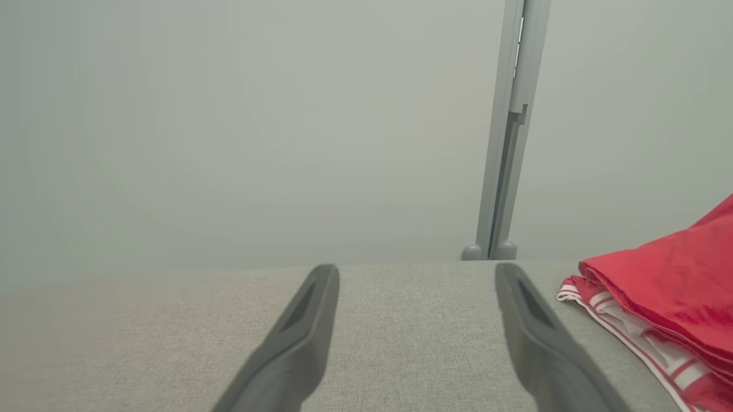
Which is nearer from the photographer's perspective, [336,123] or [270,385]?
[270,385]

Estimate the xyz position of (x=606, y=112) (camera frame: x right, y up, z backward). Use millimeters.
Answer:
(409, 161, -637)

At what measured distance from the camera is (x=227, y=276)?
0.414 m

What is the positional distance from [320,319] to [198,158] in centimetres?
60.2

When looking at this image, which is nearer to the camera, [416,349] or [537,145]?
[416,349]

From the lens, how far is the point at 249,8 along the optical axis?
554mm

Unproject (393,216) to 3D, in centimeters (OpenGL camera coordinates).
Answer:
(4.7, -2.0, -69.1)

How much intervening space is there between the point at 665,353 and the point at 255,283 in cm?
35.3

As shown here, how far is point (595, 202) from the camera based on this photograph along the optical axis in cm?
70.4

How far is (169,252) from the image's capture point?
2.274 feet

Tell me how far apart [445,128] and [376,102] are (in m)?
0.118

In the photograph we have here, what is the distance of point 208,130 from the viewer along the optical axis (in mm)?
615

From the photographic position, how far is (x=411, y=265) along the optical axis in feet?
1.354

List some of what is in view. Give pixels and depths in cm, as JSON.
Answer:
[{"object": "wall", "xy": [152, 103], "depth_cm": 59.3}]

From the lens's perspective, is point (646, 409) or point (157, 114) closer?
point (646, 409)

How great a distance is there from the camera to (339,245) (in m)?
0.706

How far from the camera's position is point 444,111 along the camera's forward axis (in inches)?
24.61

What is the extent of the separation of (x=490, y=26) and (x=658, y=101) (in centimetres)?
33.3
